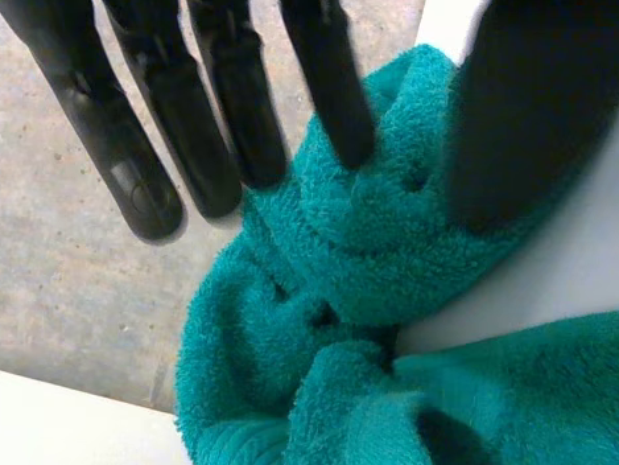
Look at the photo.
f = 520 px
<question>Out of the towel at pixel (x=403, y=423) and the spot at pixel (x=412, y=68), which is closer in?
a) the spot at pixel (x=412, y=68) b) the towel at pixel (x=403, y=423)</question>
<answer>b)</answer>
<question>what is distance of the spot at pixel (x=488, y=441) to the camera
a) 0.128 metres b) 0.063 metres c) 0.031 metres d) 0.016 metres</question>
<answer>a)</answer>
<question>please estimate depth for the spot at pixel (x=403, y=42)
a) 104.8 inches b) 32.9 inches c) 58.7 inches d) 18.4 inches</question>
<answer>d)</answer>
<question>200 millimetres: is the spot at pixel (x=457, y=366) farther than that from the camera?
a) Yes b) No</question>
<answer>b)</answer>
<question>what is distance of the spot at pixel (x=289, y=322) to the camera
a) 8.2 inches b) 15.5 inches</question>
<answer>a)</answer>
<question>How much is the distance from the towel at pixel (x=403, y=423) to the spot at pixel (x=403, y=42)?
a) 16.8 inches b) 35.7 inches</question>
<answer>a)</answer>
